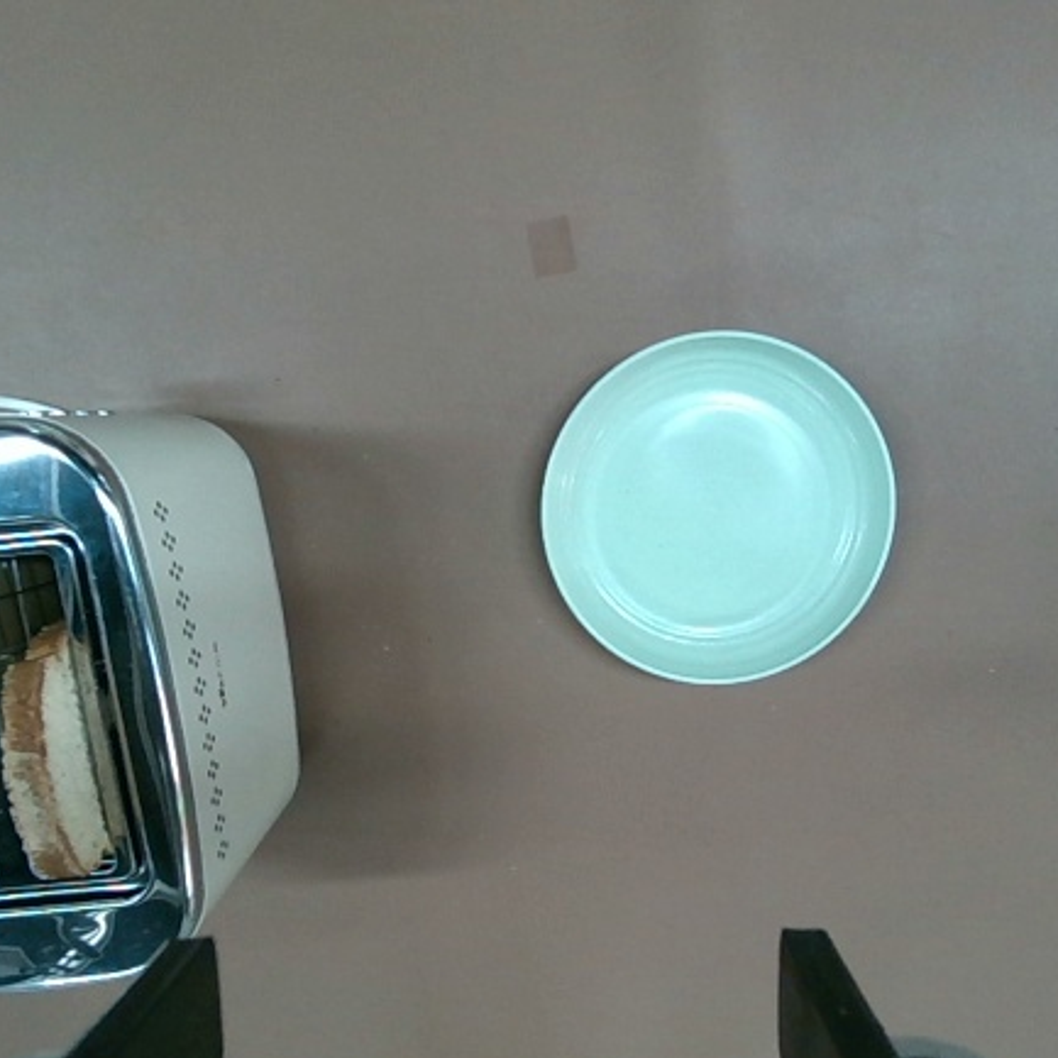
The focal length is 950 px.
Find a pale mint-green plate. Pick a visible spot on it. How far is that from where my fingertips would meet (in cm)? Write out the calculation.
Where the fingertips would meet: at (505, 955), depth ≈ 16.4 cm
Pale mint-green plate: at (717, 499), depth ≈ 54.6 cm
Ahead = object depth - fingertip depth = 54.6 - 16.4 = 38.2 cm
Right of the fingertips ≈ 9.8 cm
Down from the fingertips ≈ -11.8 cm
Straight-line distance = √(ahead² + right² + down²) = √(38.2² + 9.8² + (-11.8)²) = 41.2 cm
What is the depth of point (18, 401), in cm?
53.9
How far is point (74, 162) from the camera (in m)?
0.516
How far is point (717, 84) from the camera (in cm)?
50.9
